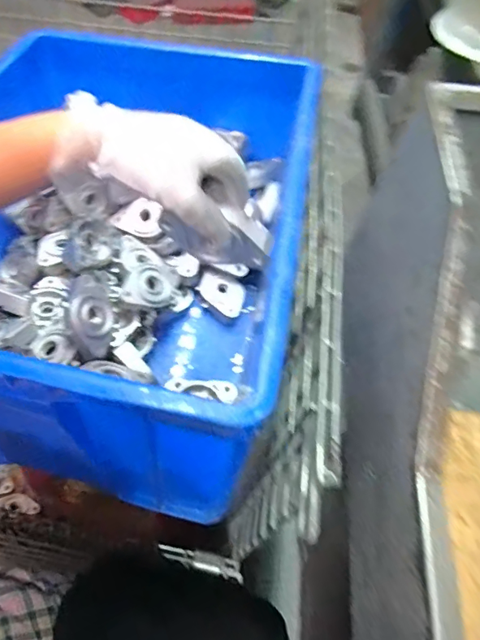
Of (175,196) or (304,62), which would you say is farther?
(304,62)

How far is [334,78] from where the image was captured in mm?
2163

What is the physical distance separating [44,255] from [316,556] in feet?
2.835

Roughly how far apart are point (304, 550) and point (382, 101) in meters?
1.642

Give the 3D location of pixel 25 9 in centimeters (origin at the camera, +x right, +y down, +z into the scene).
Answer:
(-52.4, -75.8, 103.7)

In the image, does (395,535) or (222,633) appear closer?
(395,535)

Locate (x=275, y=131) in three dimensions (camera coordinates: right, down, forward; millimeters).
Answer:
(48, -287, 701)

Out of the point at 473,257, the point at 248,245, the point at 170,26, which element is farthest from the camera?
the point at 170,26

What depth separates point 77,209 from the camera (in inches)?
27.07

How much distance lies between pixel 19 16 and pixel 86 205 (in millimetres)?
729

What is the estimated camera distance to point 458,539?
33.9 centimetres

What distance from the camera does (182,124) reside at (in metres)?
0.340

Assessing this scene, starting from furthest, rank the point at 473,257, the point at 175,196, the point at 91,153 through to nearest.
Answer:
the point at 473,257, the point at 175,196, the point at 91,153

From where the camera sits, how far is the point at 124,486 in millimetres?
511

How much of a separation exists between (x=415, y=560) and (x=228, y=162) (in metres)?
0.303

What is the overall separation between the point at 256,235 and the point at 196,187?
7.3 centimetres

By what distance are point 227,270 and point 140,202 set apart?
0.554ft

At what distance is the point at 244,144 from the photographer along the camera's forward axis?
0.659m

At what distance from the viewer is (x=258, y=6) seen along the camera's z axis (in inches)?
42.46

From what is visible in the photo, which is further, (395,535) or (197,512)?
(197,512)

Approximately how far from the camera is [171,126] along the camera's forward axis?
336 mm

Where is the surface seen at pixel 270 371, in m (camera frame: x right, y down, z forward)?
(0.019, 0.035, 0.337)

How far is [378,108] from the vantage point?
6.307 ft
